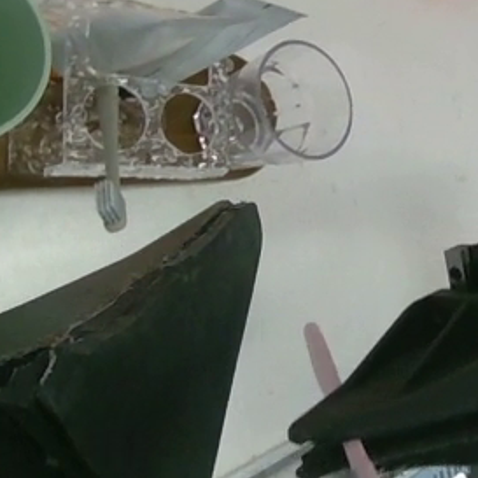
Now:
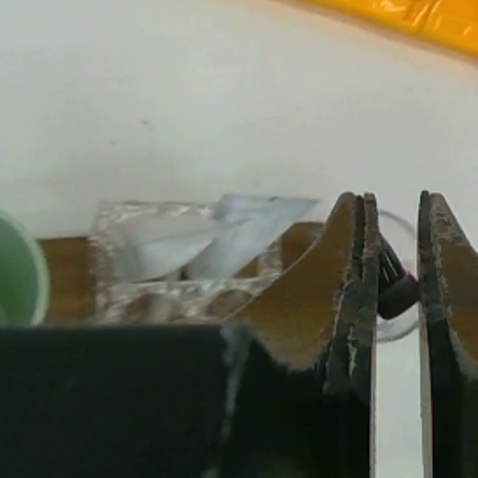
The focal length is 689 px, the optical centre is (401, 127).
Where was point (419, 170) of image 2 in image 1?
[311, 21]
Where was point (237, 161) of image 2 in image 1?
out of view
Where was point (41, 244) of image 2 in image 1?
out of view
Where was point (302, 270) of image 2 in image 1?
on the gripper
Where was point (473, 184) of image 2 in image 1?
[354, 45]
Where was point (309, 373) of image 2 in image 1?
on the gripper
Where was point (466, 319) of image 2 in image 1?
on the gripper
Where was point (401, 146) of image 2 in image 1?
out of view
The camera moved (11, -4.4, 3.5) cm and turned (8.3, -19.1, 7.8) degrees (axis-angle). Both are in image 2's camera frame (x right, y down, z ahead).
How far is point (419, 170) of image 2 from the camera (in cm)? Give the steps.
Same point in image 1: (311, 21)
Lens distortion: small
With the camera's turn undone = (311, 21) rotated by (-8.3, 19.1, -7.8) degrees = (536, 119)
Disparity in x = 536 - 419 = 117 px
Pixels from centre = 536 - 401 = 135 px
Depth = (focal length × move right - pixels from centre × move ahead) / disparity = (689 × 11 - 135 × 3.5) / 117 = (7579 - 472.5) / 117 = 7106.5 / 117 = 60.7 cm
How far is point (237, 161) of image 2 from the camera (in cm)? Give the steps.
Same point in image 1: out of view, so can't triangulate
Depth ≈ 53.7 cm
